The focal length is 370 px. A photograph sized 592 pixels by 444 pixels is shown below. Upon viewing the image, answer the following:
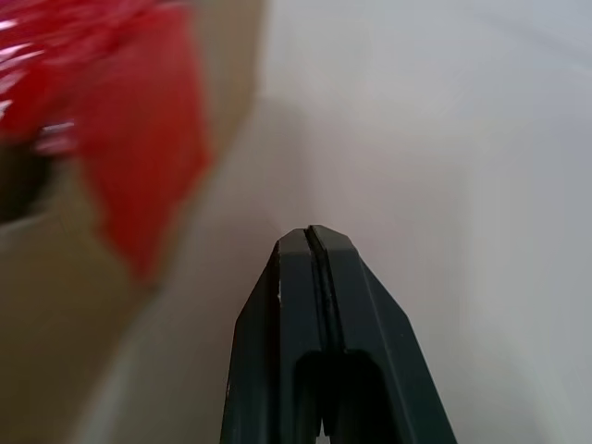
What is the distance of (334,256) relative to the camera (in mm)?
71

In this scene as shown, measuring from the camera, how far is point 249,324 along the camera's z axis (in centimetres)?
6.5

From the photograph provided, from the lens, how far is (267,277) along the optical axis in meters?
0.07

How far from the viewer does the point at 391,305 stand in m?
0.07

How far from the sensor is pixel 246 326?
2.55 inches

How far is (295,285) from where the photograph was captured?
0.214 ft

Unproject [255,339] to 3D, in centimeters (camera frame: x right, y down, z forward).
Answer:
(-0.6, 2.0, 6.2)

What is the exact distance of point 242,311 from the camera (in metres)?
0.07

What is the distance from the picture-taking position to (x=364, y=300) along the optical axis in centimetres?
6.4

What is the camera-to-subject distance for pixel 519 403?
9.4cm

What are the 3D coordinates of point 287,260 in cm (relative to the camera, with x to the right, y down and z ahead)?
(-0.1, 0.8, 7.0)

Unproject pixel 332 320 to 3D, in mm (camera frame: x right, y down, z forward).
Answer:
(7, 17, 61)
